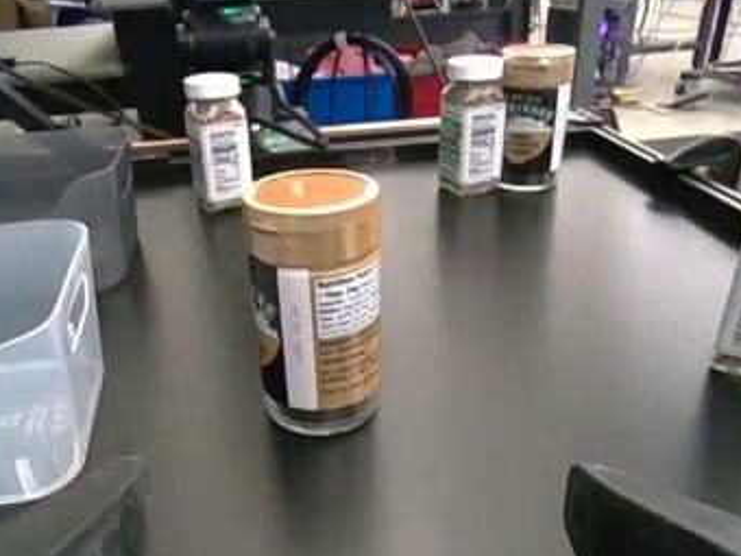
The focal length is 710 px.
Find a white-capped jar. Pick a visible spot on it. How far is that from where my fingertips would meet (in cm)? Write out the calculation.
Where the fingertips would meet: pixel (372, 489), depth ≈ 10.9 cm
White-capped jar: pixel (219, 131), depth ≈ 57.9 cm
Forward = object depth - fingertip depth = 57.9 - 10.9 = 47.0 cm
Right of the fingertips ≈ -8.0 cm
Down from the fingertips ≈ -21.3 cm
Distance = sqrt(forward^2 + right^2 + down^2) = sqrt(47.0^2 + (-8.0)^2 + (-21.3)^2) = 52.2 cm
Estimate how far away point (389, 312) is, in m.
0.44
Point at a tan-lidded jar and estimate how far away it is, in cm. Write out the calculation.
Pixel: (539, 66)
Edge pixels: (534, 191), (539, 47)
Size in pixels = sqrt((539 - 534)^2 + (191 - 47)^2) = 144 px
Actual size ≈ 11.7 cm
Distance = focal length * actual size / size in pixels = 710 * 11.7 / 144 = 57.7 cm
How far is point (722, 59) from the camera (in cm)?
444.2
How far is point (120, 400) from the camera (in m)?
0.38
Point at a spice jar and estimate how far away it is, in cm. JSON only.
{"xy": [310, 208], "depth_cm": 28.3}
